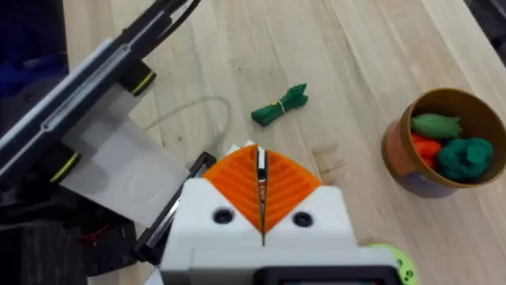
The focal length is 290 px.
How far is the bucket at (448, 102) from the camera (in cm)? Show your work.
Actual size ≈ 13.8 cm
Edges: (429, 92), (457, 188)
Size in pixels = √((457 − 429)² + (188 − 92)²) = 100 px
Distance = focal length × actual size / size in pixels = 290 × 13.8 / 100 = 40.0 cm
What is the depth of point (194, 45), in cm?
52.9
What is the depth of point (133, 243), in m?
0.399
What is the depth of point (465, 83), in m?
0.530
